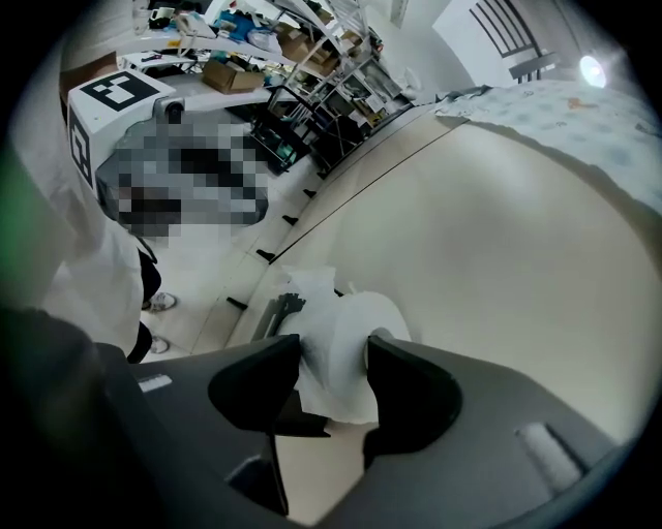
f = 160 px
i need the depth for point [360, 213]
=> 18.1 in
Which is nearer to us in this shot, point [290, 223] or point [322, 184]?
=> Point [290, 223]
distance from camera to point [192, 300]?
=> 32.1 in
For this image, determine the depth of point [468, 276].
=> 5.3 in
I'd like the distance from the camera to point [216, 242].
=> 40.2 in
